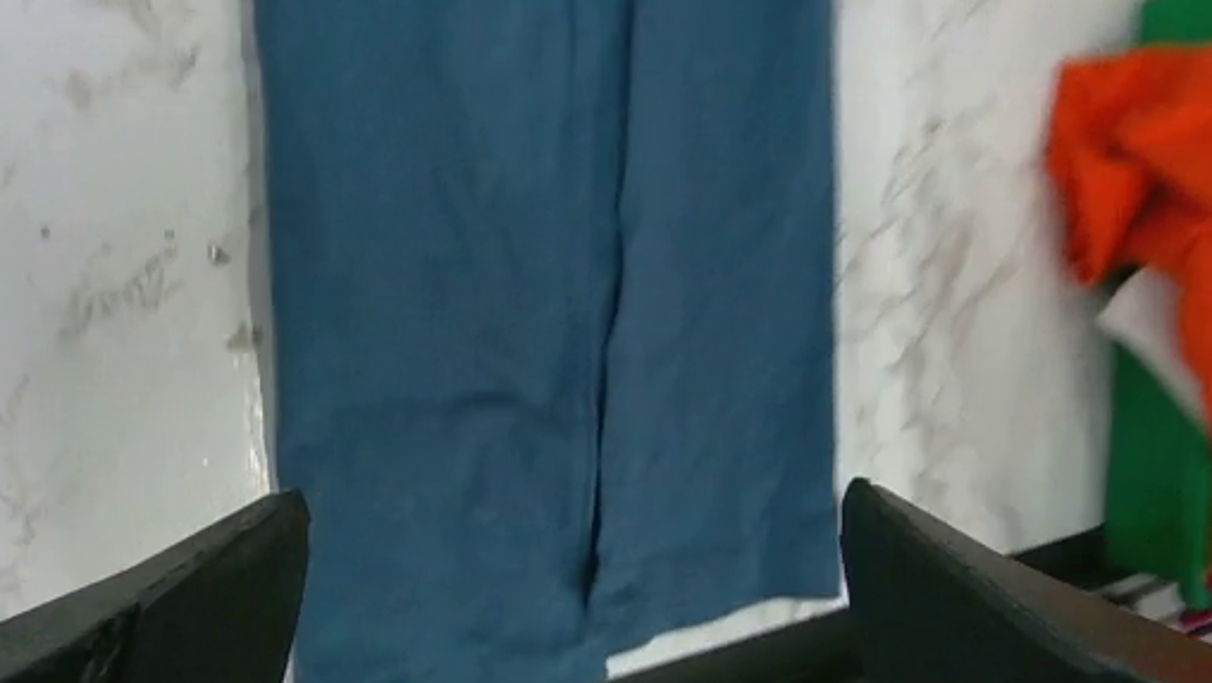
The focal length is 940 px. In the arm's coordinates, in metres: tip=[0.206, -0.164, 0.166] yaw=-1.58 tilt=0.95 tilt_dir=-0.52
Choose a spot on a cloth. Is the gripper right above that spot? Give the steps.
Cloth: pixel (547, 34)
Spot straight below the gripper: (277, 420)
Offset right in the image ≈ 0.092 m
Offset up in the image ≈ 0.125 m
Image right, in the arm's axes = (cos(yaw), sin(yaw)) = (cos(-1.58), sin(-1.58)) = (-0.009, -1.000)
Image up, in the arm's axes = (-sin(yaw), cos(yaw)) = (1.000, -0.009)
Move = offset right * image right + offset up * image up = 0.092 * (-0.009, -1.000) + 0.125 * (1.000, -0.009) = (0.124, -0.093) m
New position = tip + move = (0.206, -0.164) + (0.124, -0.093) = (0.330, -0.257) m
Length of the move = sqrt(0.124^2 + (-0.093)^2) = 0.155 m
Lined up (within 0.02 m)? 0.155 >= 0.02, so no
